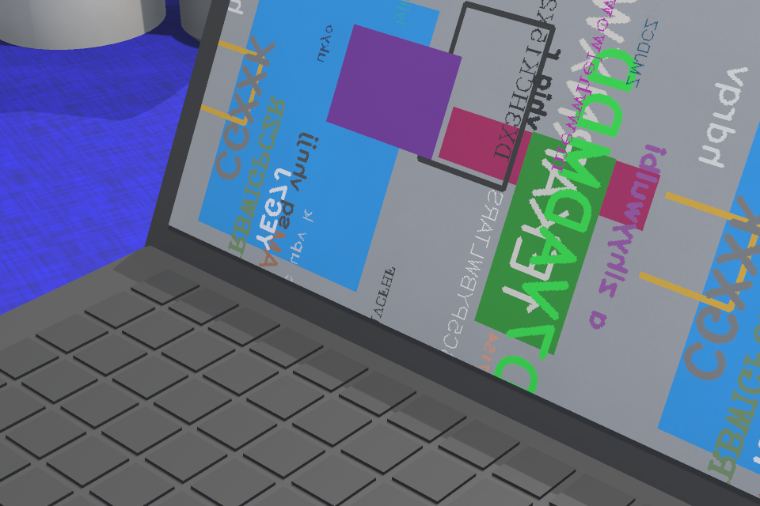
**Where along the depth axis is the surface at (300, 100), counting from the camera in cm? Digits only.**
47.9

**Estimate the distance from the camera to the surface at (460, 364). (in cm) Digits only.**
43.5

**What is the direct line distance between the surface at (738, 141) and the surface at (592, 447) in cm? Digits only.**
9.1

